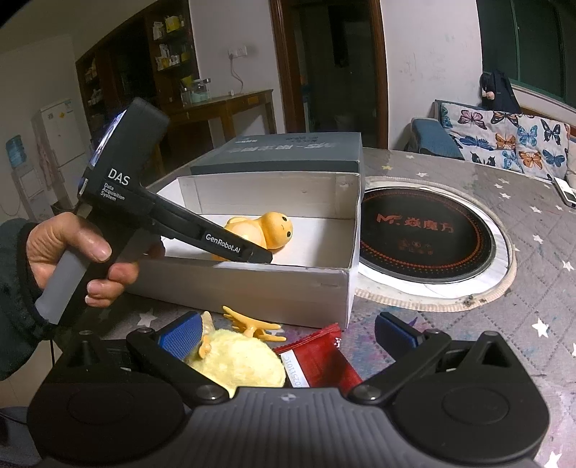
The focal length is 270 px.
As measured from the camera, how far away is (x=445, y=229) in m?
0.316

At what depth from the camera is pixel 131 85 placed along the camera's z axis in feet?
9.180

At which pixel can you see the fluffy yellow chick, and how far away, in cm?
(238, 360), 14.6 cm

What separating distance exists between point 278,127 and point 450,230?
83.99 inches

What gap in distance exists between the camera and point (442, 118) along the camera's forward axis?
1441 mm

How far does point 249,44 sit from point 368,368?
240.2 cm

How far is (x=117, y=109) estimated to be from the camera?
2.685 meters

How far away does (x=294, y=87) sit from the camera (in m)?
1.975

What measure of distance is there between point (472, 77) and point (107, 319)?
2.320m

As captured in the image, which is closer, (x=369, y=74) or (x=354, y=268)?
(x=354, y=268)

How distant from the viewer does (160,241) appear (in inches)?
8.16

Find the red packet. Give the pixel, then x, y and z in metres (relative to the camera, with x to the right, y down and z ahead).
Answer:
[320, 360], at (0.022, 0.074, 0.165)

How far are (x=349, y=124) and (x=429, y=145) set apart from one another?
232.3cm

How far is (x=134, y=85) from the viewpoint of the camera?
9.255 ft

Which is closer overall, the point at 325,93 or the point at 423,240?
the point at 423,240

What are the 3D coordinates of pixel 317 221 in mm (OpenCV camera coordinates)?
(40, -35, 351)

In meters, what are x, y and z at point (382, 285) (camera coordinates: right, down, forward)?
(0.093, 0.037, 0.251)

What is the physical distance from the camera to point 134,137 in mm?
138
